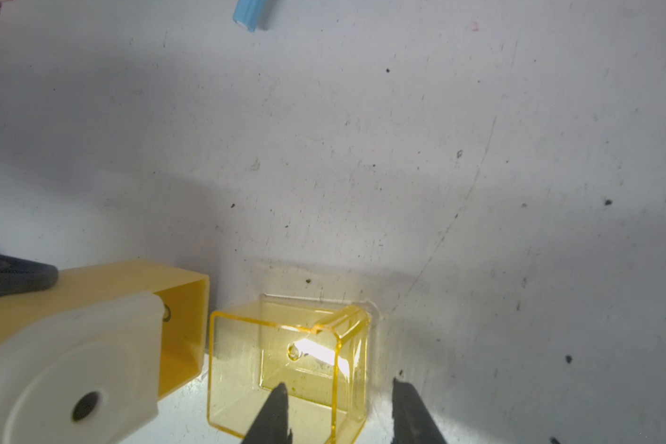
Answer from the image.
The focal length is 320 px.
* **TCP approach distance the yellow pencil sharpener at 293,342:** 4 centimetres.
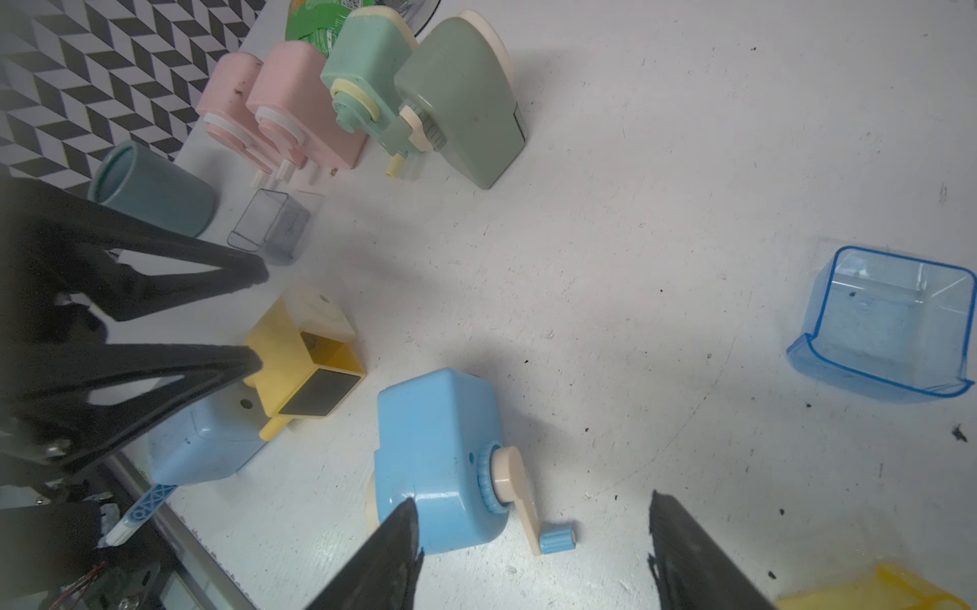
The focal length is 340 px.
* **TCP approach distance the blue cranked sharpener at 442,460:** 6 centimetres.
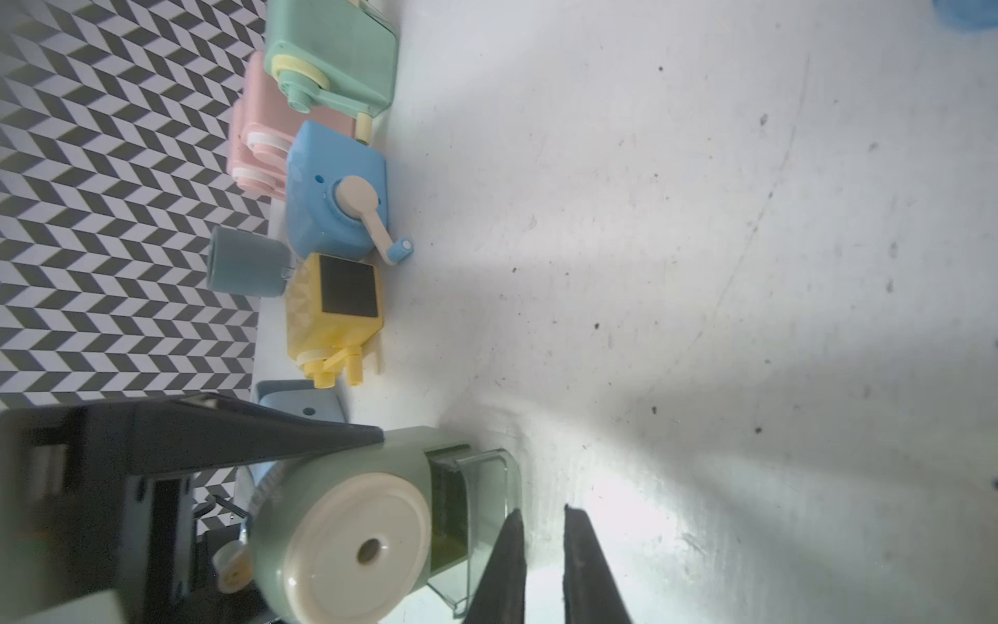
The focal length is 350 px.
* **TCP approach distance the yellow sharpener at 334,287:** 15 centimetres.
